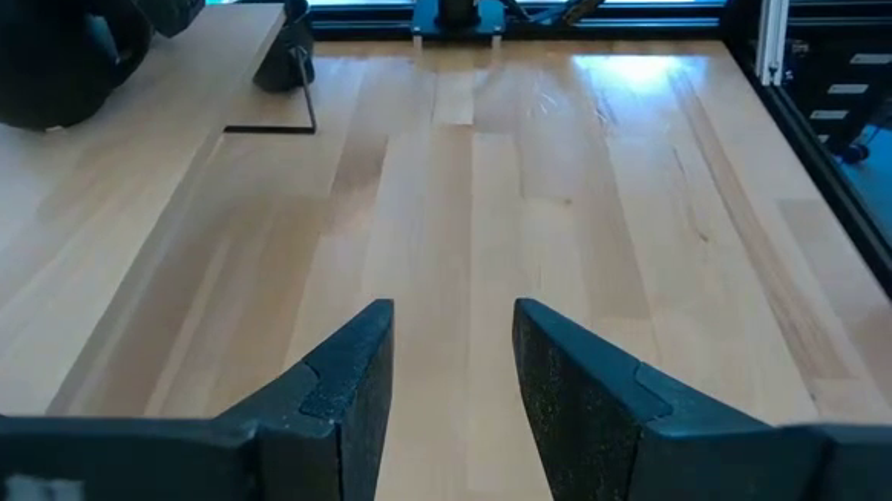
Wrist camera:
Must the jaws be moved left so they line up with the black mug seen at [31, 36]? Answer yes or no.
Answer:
Yes
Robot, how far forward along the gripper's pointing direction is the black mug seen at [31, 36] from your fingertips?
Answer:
Looks like 0.213 metres.
